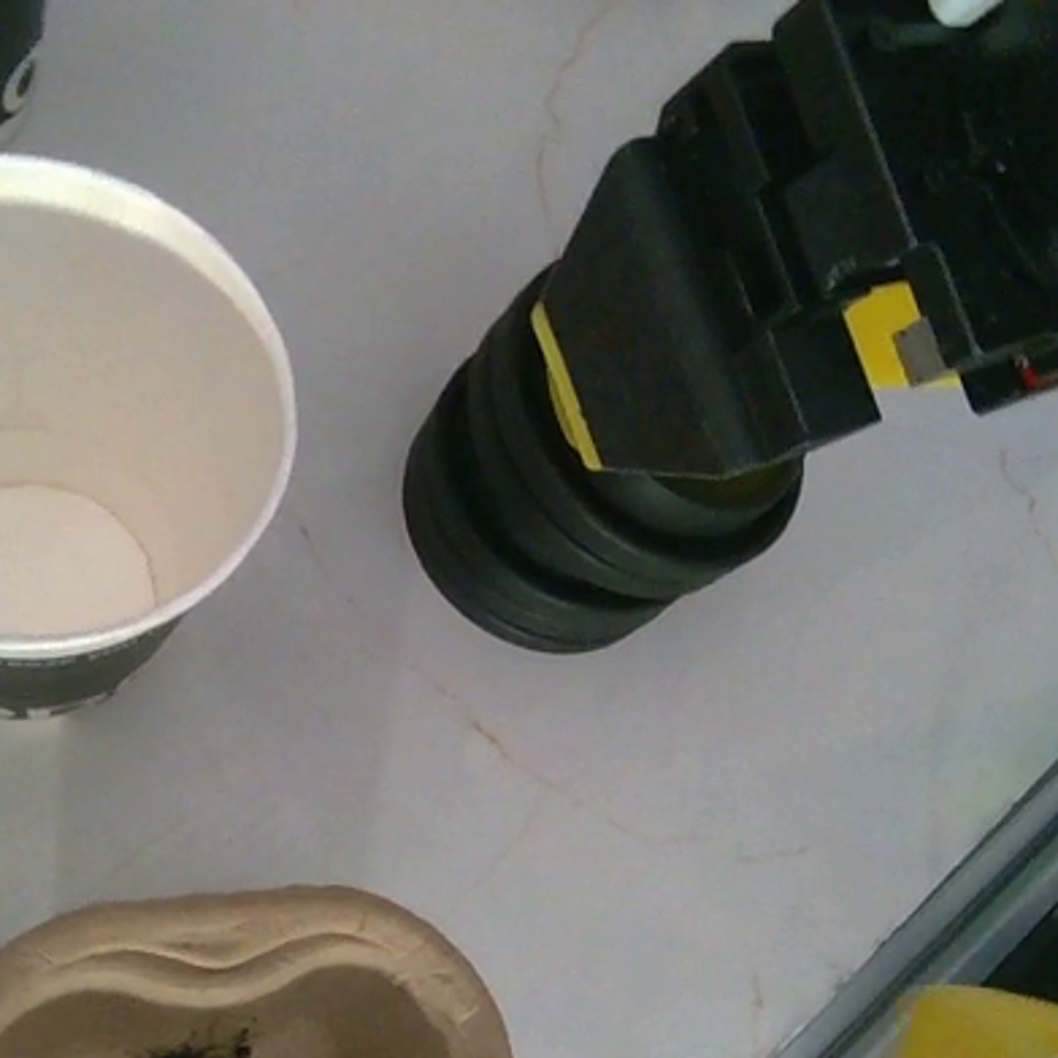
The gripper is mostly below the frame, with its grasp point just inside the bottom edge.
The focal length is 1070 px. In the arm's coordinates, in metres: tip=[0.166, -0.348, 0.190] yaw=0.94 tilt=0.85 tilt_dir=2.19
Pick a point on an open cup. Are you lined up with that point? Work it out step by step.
Open cup: at (6, 434)
Going straight down, the gripper lands at: (206, 1037)
Gap right in the image ≈ -0.050 m
Gap up in the image ≈ 0.132 m
Image right, in the arm's axes = (cos(yaw), sin(yaw)) = (cos(0.94), sin(0.94)) = (0.590, 0.808)
Image up, in the arm's axes = (-sin(yaw), cos(yaw)) = (-0.808, 0.590)
Move = gap right × image right + gap up × image up = -0.050 × (0.590, 0.808) + 0.132 × (-0.808, 0.590) = (-0.136, 0.037) m
Target = tip + move = (0.166, -0.348) + (-0.136, 0.037) = (0.030, -0.311) m
Distance to move = √((-0.136)² + 0.037²) = 0.141 m
Lined up (within 0.02 m)? 0.141 ≥ 0.02, so no
